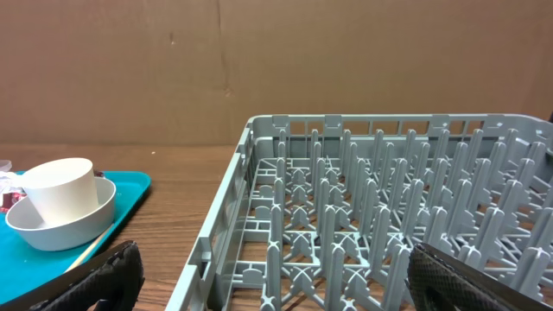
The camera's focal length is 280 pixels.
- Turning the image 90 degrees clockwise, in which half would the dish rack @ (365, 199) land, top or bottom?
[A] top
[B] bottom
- B
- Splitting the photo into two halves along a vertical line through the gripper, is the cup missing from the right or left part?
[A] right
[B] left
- A
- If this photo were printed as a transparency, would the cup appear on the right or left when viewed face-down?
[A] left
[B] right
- B
